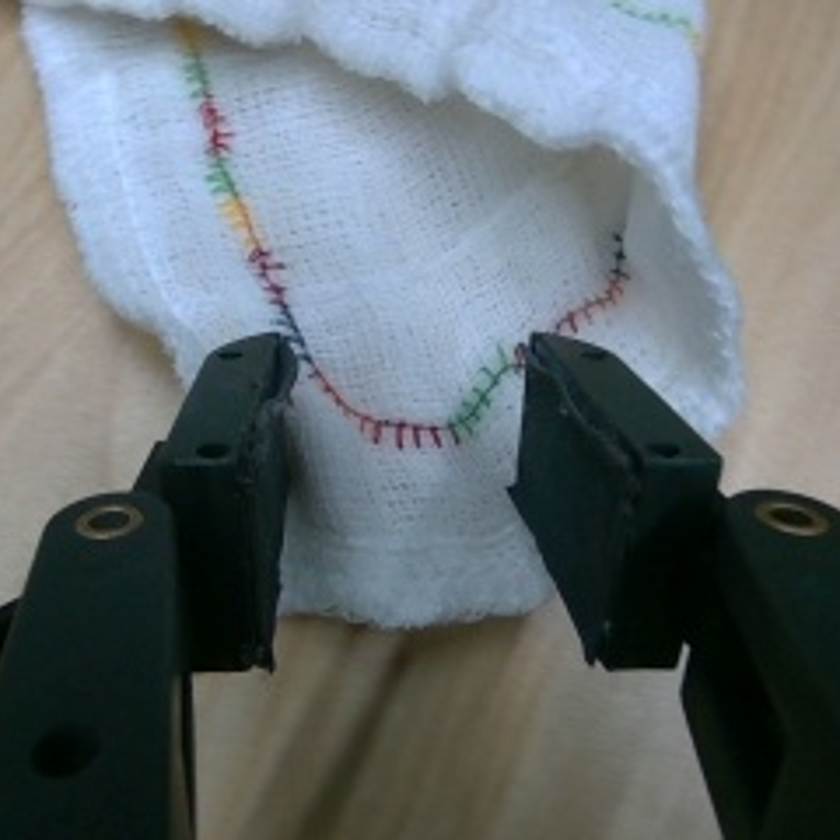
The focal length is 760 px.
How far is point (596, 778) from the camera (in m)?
0.098
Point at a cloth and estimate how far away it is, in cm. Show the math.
Pixel: (376, 176)
Opposite edges: (120, 313), (736, 313)
Apparent span = 736 - 120 = 616 px
Physical span: about 8.8 cm
Distance from the camera = focal length * physical span / apparent span = 760 * 8.8 / 616 = 10.9 cm
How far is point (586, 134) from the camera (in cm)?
11.2
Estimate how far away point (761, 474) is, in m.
0.113
